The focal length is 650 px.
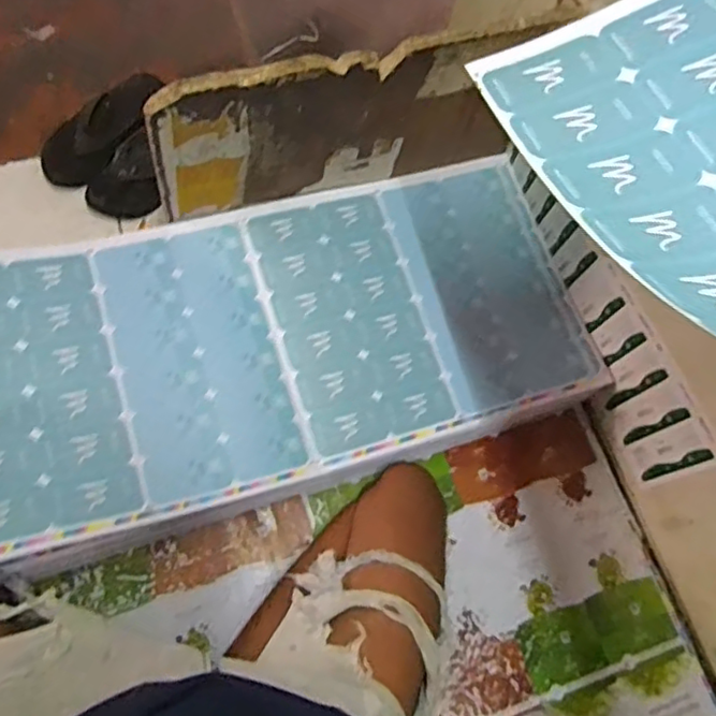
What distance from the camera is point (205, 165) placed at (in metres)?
0.755

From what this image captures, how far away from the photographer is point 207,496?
0.731 meters

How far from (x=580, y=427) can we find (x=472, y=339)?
22.2 centimetres

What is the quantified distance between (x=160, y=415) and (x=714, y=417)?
626 millimetres

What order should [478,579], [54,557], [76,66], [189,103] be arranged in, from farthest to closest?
1. [76,66]
2. [478,579]
3. [54,557]
4. [189,103]

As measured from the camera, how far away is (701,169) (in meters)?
0.445

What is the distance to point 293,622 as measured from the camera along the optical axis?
60.6cm

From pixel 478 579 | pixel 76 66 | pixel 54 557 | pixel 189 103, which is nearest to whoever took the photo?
pixel 189 103

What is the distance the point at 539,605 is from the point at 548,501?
0.435ft

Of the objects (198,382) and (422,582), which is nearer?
(422,582)

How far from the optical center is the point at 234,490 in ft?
2.429

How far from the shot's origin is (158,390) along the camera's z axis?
0.759m

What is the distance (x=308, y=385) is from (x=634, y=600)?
0.517 m

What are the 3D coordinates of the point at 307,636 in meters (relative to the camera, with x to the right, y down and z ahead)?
(-0.046, 0.246, 0.594)

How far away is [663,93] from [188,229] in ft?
1.888

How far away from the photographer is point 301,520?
866 mm

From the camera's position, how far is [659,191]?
439 mm

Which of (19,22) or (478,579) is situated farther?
(19,22)

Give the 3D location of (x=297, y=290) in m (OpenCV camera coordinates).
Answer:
(-0.080, -0.090, 0.849)

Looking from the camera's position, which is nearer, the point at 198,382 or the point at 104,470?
the point at 104,470

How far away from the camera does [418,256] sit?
910mm

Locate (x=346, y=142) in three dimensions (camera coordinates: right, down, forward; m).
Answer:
(-0.015, -0.275, 0.812)

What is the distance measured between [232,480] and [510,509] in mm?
395
